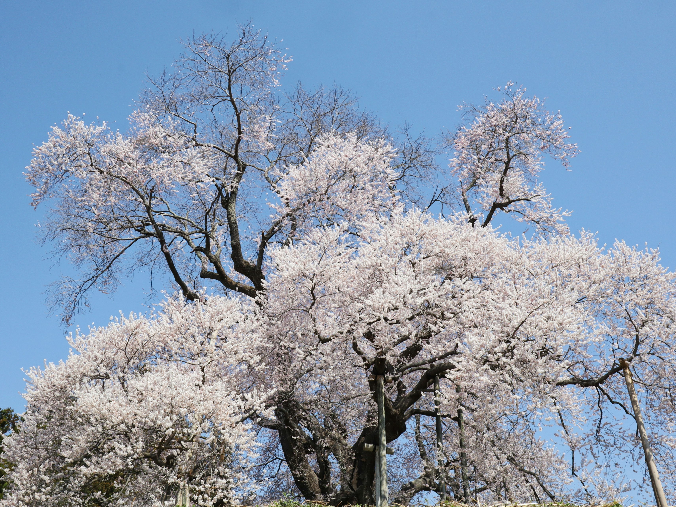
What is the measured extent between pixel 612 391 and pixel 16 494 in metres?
11.8

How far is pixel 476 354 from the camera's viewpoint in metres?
9.12

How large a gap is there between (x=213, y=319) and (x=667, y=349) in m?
9.17

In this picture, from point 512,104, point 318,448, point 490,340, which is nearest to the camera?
point 490,340

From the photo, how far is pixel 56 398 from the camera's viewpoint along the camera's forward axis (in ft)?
37.2

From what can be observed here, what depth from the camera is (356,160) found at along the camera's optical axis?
14.1m

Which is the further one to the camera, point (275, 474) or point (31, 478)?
point (275, 474)

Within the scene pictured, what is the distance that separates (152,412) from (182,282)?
653cm

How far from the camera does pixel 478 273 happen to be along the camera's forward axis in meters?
12.3

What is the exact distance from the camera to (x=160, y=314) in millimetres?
12310

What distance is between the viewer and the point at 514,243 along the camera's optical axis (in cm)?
1271

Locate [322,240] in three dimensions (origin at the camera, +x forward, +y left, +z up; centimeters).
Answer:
(1132, 32, 27)

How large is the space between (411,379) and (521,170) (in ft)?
23.2

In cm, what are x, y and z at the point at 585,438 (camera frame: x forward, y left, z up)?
(1158, -519, -388)

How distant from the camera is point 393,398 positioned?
14.0 meters

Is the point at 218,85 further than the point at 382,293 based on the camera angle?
Yes

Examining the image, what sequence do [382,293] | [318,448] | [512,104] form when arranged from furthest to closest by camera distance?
[512,104], [318,448], [382,293]

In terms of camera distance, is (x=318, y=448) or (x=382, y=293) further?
(x=318, y=448)

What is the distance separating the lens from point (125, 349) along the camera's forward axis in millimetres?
11111

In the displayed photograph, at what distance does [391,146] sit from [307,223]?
421 cm

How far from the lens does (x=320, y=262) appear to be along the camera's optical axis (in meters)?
11.2

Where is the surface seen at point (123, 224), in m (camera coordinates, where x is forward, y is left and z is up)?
(15.29, 5.86, 0.79)

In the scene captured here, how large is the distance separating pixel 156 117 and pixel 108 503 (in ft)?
32.9
